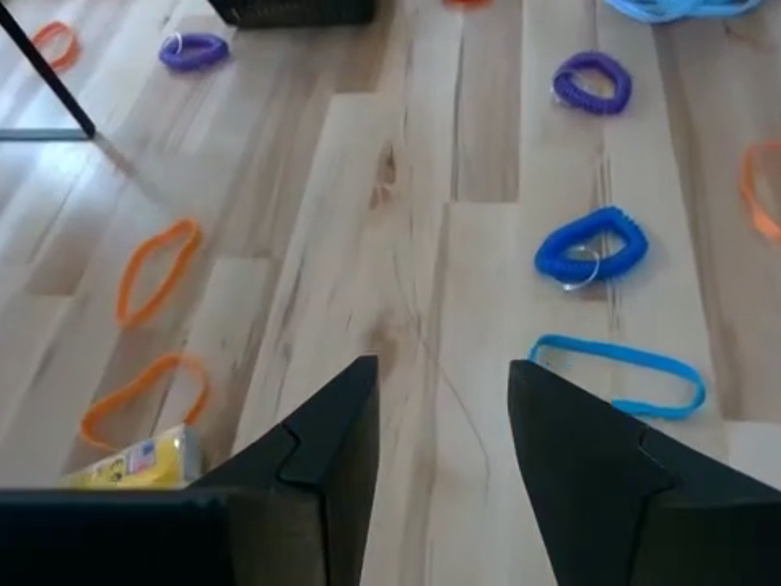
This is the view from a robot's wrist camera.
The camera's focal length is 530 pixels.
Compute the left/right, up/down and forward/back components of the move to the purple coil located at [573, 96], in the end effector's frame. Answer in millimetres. right: 103 mm, up: 61 mm and forward: 261 mm
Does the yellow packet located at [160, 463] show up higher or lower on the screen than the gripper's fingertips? lower
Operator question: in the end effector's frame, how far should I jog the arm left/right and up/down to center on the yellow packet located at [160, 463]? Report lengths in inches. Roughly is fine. left: 5 in and down: 4 in
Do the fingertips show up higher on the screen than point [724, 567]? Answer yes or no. yes
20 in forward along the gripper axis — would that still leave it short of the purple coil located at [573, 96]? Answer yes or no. no
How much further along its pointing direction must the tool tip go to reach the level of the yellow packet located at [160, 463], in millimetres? 98 mm
